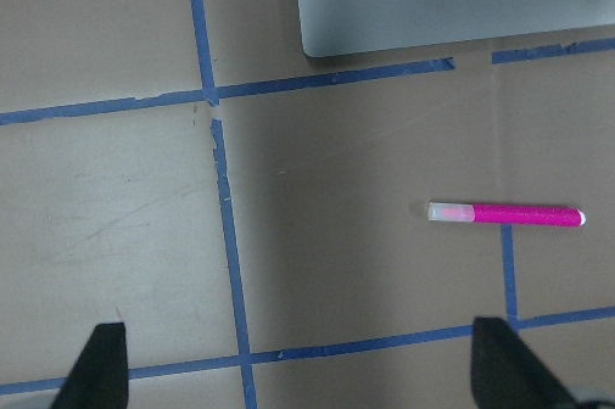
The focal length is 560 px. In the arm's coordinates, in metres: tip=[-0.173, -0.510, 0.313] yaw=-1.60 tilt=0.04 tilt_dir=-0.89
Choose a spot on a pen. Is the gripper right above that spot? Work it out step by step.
Pen: at (506, 216)
Where the gripper would land: (258, 165)
Error right in the picture: about 0.209 m
Error up in the picture: about -0.048 m
Picture right, in the arm's axes = (cos(yaw), sin(yaw)) = (cos(-1.60), sin(-1.60)) = (-0.029, -1.000)
Picture up, in the arm's axes = (-sin(yaw), cos(yaw)) = (1.000, -0.029)
Move = error right * picture right + error up * picture up = 0.209 * (-0.029, -1.000) + (-0.048) * (1.000, -0.029) = (-0.054, -0.208) m
New position = tip + move = (-0.173, -0.510) + (-0.054, -0.208) = (-0.227, -0.718) m
Length of the move = sqrt((-0.054)^2 + (-0.208)^2) = 0.215 m
Lined up (within 0.02 m)? 0.215 >= 0.02, so no
